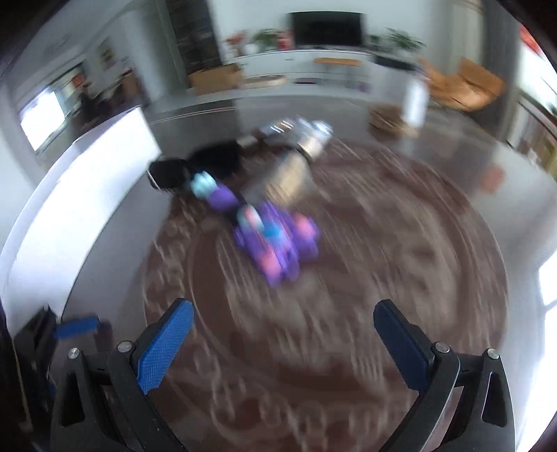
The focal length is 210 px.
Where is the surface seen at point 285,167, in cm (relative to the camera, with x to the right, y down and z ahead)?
(0.4, -6.9, 19.7)

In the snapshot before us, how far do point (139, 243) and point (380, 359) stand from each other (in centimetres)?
25.8

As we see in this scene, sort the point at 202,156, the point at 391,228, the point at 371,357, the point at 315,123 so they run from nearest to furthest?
the point at 371,357
the point at 391,228
the point at 202,156
the point at 315,123

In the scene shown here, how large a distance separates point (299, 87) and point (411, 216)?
230.6cm

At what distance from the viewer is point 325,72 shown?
188.6 cm

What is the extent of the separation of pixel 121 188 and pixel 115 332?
217 mm

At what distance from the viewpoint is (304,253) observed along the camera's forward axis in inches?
6.83

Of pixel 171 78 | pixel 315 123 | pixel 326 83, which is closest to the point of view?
pixel 315 123

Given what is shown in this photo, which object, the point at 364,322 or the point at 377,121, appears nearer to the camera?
the point at 364,322

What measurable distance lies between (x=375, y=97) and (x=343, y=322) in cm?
215.0

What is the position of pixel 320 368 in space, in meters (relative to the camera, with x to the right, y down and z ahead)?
(0.026, 0.085, 0.123)

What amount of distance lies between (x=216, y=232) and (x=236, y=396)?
0.14 metres

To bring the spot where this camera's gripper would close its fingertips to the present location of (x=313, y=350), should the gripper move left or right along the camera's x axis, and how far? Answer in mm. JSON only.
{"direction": "right", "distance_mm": 20}

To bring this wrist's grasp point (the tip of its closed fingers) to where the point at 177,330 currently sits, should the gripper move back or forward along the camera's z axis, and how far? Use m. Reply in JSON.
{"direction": "back", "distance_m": 0.043}

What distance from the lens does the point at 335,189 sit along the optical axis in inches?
8.31

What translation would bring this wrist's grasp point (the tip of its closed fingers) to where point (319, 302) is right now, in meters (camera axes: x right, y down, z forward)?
(0.026, 0.009, 0.020)

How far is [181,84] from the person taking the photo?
2522 millimetres

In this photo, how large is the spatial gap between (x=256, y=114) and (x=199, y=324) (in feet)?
1.20

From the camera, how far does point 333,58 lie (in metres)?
1.64

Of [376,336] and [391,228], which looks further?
[391,228]

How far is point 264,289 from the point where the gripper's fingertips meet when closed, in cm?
3.5

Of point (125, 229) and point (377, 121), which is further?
point (377, 121)

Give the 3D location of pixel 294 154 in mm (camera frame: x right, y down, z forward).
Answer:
(13, -85, 203)

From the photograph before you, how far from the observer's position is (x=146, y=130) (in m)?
0.28

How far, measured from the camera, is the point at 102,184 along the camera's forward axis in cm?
22.0

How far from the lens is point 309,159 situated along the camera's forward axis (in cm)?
22.0

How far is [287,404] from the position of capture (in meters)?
0.11
